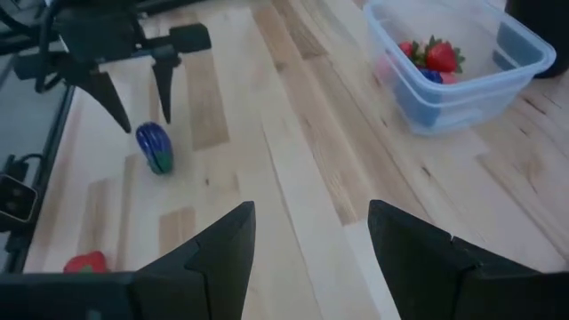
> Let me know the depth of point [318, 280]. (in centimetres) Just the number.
24.7
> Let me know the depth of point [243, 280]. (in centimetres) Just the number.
8.6
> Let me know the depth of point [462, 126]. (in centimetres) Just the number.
30.9
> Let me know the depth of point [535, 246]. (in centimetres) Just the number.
24.0
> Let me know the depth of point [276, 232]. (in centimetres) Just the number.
27.8
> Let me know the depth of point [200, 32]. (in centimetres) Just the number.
30.0
